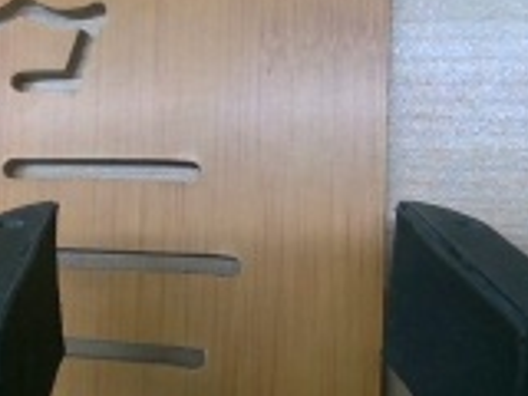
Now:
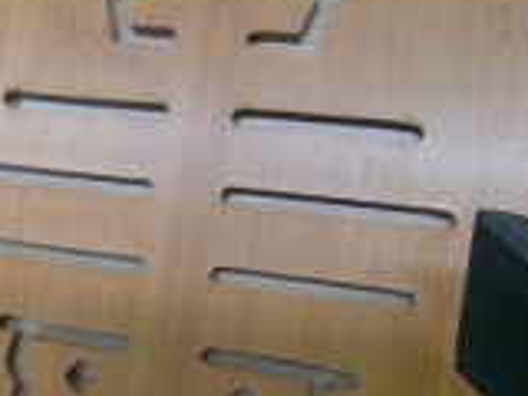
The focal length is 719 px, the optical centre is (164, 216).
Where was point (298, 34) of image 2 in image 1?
[64, 71]
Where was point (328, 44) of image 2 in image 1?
[95, 79]
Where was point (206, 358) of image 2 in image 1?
out of view
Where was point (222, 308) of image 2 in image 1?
hidden
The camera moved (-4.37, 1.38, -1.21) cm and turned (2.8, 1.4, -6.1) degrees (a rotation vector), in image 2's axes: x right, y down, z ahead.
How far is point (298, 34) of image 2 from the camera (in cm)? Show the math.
In image 1: (64, 71)
Lens distortion: small
With the camera's turn undone = (64, 71) rotated by (-2.8, -1.4, 6.1) degrees = (61, 96)
Disparity in x = 61 − 298 = -237 px
Pixels from centre = 61 − 164 = -103 px
Depth = (focal length × move right − pixels from centre × move ahead) / disparity = (719 × (-4.37) − (-103) × (-1.21)) / (-237) = (-3142.03 − 124.63) / (-237) = -3266.66 / (-237) = 13.8 cm
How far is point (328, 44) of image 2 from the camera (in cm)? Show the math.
In image 1: (95, 79)
Lens distortion: small
With the camera's turn undone = (95, 79) rotated by (-2.8, -1.4, 6.1) degrees = (91, 107)
Disparity in x = 91 − 328 = -237 px
Pixels from centre = 91 − 164 = -73 px
Depth = (focal length × move right − pixels from centre × move ahead) / disparity = (719 × (-4.37) − (-73) × (-1.21)) / (-237) = (-3142.03 − 88.33) / (-237) = -3230.36 / (-237) = 13.6 cm
